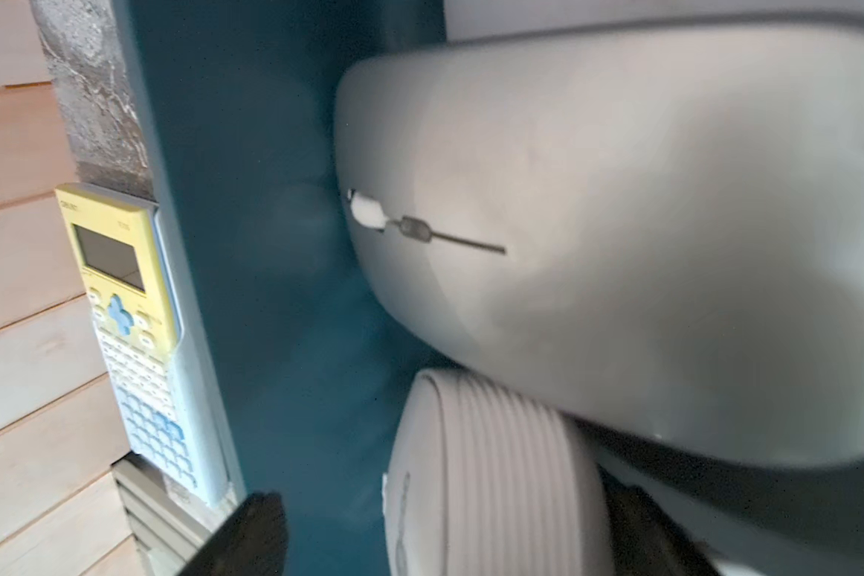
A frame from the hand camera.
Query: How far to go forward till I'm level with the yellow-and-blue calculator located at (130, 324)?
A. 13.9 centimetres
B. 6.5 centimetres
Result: A
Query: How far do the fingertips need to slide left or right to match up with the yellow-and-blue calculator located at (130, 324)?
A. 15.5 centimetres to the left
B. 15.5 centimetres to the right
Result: A
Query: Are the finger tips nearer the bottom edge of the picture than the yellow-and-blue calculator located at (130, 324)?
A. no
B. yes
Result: B
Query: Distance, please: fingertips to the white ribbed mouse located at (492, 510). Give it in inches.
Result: 0.6 inches
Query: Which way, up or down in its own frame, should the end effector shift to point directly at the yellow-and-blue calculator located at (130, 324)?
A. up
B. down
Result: B
